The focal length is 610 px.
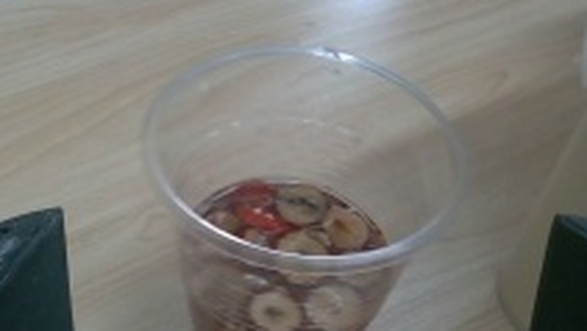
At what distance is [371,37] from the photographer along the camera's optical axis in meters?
0.338

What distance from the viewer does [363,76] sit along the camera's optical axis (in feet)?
0.509

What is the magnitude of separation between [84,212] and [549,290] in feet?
0.594

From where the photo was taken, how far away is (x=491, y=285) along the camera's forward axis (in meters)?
0.229

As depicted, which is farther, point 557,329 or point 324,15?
point 324,15

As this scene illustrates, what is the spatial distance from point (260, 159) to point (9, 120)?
0.148 m

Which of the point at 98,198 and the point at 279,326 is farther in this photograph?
the point at 98,198

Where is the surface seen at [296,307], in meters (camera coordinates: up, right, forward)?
(-0.032, 0.000, 0.135)

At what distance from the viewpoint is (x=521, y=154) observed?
0.931 ft

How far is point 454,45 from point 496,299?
16.2cm

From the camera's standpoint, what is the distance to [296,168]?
178 mm

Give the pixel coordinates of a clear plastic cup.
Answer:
[299, 229]

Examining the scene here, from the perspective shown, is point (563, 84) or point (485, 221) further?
point (563, 84)

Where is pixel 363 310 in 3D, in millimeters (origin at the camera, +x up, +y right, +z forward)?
(-35, 16, 143)

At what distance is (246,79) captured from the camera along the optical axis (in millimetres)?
155

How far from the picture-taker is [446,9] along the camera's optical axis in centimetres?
36.5

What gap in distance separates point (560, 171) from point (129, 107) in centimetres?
18.2

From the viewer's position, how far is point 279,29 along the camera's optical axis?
33.5 centimetres
